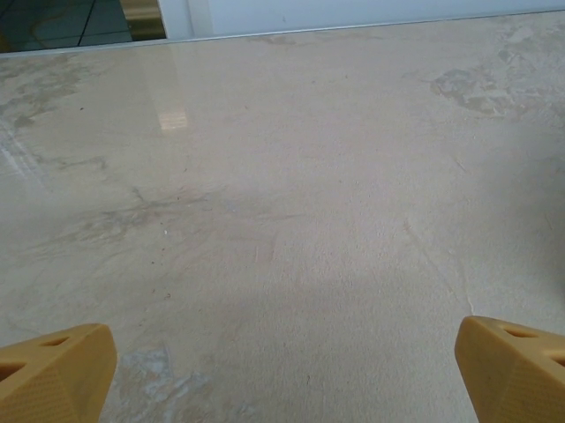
Prompt: Given pixel (375, 34) and pixel (420, 380), return the one closer to the camera.
Response: pixel (420, 380)

Prompt: what depth is pixel (278, 326) at
Use inches. Leave out the unit.
Response: 6.7

Prompt: What distance is there between pixel (375, 34) and pixel (34, 122) (inches)? Leave out the unit.
Response: 14.0

Prompt: What's the z-distance of pixel (34, 122) from the camera (inches)? Leave out the unit.
Response: 11.5

Prompt: What's the spatial distance between pixel (483, 40) and pixel (420, 380) (inches)? Leave out the unit.
Response: 14.9

Prompt: Say which is nearer to the lens: pixel (483, 40) or pixel (437, 186).
Response: pixel (437, 186)

Prompt: distance pixel (437, 186) and pixel (278, 326)
Use inches. Leave out the unit.
Response: 5.6

